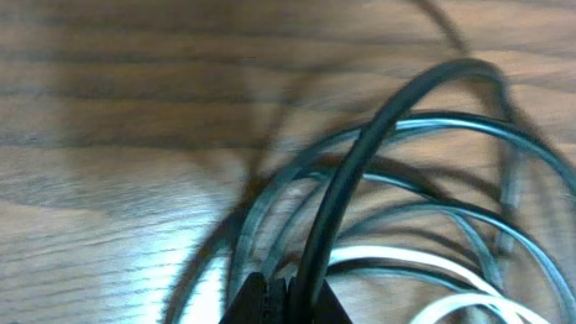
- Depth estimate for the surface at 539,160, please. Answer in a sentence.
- Measured from the camera, the surface at 539,160 is 16 cm away.
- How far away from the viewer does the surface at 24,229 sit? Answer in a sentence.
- In this image, the depth of the surface at 24,229 is roughly 12 cm.
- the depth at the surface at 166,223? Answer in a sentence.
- The surface at 166,223 has a depth from the camera of 13 cm.
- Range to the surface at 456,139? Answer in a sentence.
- In camera coordinates, the surface at 456,139 has a depth of 15 cm.
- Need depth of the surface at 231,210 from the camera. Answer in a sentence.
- The surface at 231,210 appears at a camera distance of 13 cm.
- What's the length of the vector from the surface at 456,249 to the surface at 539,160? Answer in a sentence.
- From the surface at 456,249 to the surface at 539,160 it is 5 cm.
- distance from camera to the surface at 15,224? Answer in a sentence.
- The camera's distance to the surface at 15,224 comes out to 12 cm.
